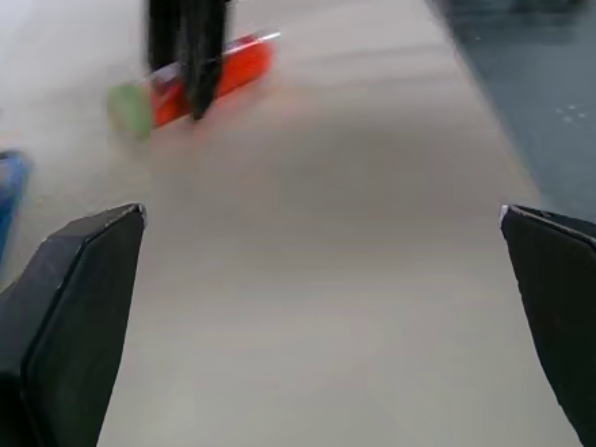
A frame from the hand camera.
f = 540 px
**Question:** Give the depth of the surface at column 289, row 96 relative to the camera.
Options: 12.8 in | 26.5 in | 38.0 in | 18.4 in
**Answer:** 12.8 in

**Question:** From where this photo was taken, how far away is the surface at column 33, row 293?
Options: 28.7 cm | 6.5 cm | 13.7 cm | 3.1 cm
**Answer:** 6.5 cm

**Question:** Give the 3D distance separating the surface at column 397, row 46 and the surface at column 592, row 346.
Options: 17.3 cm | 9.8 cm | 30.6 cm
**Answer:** 30.6 cm

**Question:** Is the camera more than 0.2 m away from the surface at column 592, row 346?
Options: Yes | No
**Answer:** No

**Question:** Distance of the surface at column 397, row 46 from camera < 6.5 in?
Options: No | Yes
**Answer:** No

